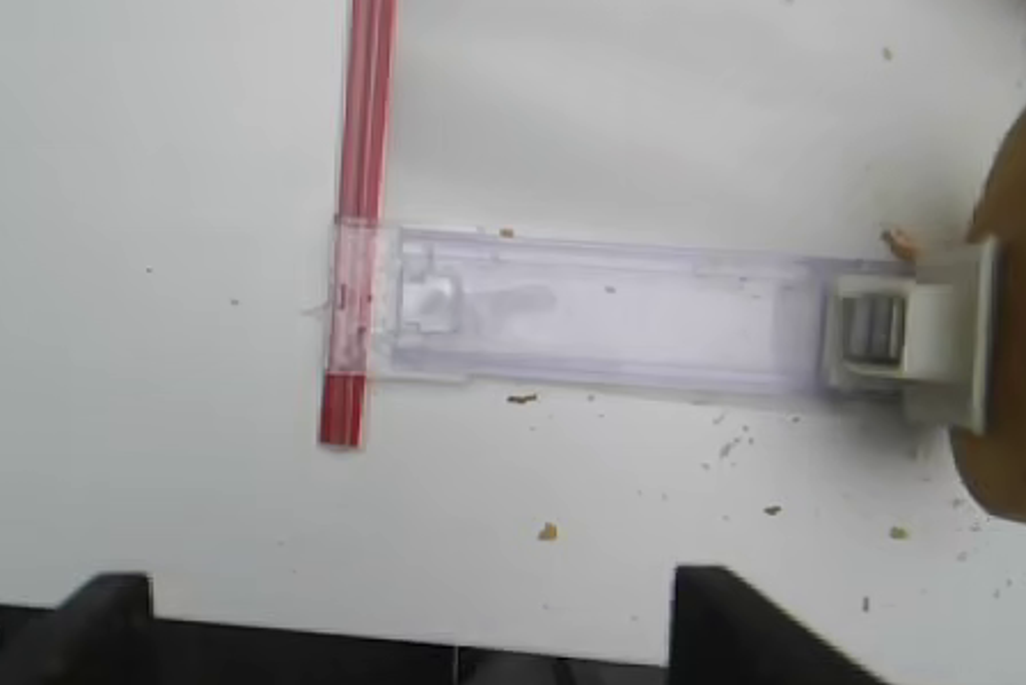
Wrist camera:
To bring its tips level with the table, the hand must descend 16.0 cm.
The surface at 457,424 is 0.0 cm above the table.
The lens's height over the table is 27.9 cm.
